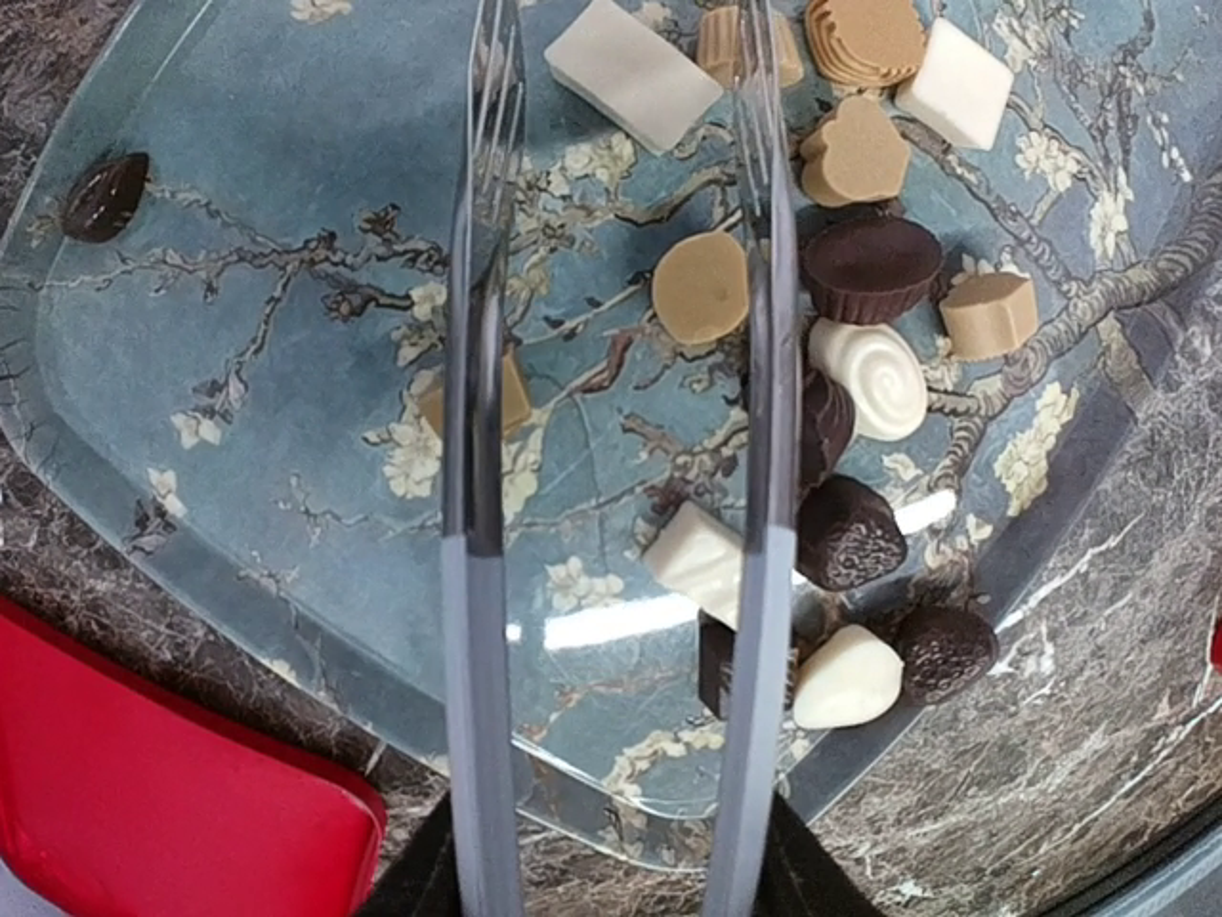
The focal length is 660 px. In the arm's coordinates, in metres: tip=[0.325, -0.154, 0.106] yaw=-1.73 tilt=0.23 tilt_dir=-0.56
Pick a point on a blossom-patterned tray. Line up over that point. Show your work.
Blossom-patterned tray: pixel (218, 371)
Where the gripper would land: (578, 597)
Gap right in the image ≈ -0.094 m
Gap up in the image ≈ 0.065 m
Image right, in the arm's axes = (cos(yaw), sin(yaw)) = (cos(-1.73), sin(-1.73)) = (-0.159, -0.987)
Image up, in the arm's axes = (-sin(yaw), cos(yaw)) = (0.987, -0.159)
Move = gap right * image right + gap up * image up = -0.094 * (-0.159, -0.987) + 0.065 * (0.987, -0.159) = (0.079, 0.082) m
Goal = tip + move = (0.325, -0.154) + (0.079, 0.082) = (0.404, -0.072) m
Length of the move = sqrt(0.079^2 + 0.082^2) = 0.114 m
Lined up already (within 0.02 m)? 0.114 >= 0.02, so no
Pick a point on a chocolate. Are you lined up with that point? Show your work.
Chocolate: pixel (104, 199)
Where the gripper would land: (578, 597)
Gap right in the image ≈ -0.126 m
Gap up in the image ≈ 0.115 m
Image right, in the arm's axes = (cos(yaw), sin(yaw)) = (cos(-1.73), sin(-1.73)) = (-0.159, -0.987)
Image up, in the arm's axes = (-sin(yaw), cos(yaw)) = (0.987, -0.159)
Move = gap right * image right + gap up * image up = -0.126 * (-0.159, -0.987) + 0.115 * (0.987, -0.159) = (0.134, 0.106) m
Goal = tip + move = (0.325, -0.154) + (0.134, 0.106) = (0.459, -0.048) m
Length of the move = sqrt(0.134^2 + 0.106^2) = 0.171 m
Lined up (within 0.02 m)? 0.171 >= 0.02, so no
